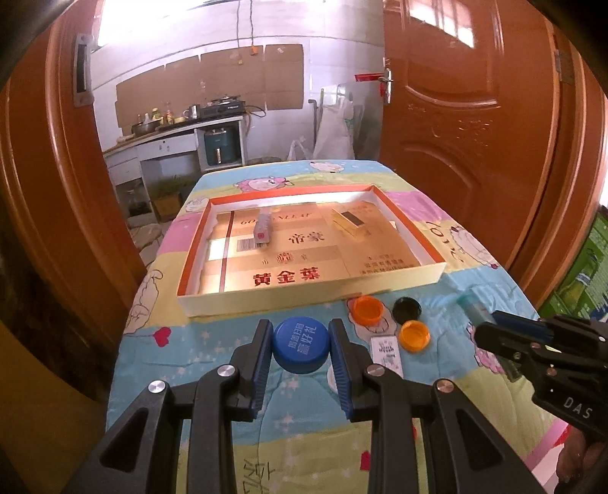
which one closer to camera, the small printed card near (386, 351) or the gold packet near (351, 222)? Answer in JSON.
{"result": "small printed card"}
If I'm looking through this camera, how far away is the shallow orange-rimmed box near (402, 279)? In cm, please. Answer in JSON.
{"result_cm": 23.9}
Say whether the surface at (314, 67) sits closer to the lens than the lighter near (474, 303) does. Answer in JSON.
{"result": false}
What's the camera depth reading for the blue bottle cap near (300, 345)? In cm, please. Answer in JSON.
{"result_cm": 10.8}
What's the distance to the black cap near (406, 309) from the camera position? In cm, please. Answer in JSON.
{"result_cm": 21.9}
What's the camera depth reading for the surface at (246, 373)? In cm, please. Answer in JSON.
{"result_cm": 7.8}
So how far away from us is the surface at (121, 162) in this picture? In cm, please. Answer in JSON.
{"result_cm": 127.2}
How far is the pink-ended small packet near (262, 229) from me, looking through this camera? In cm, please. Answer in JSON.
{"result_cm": 30.3}
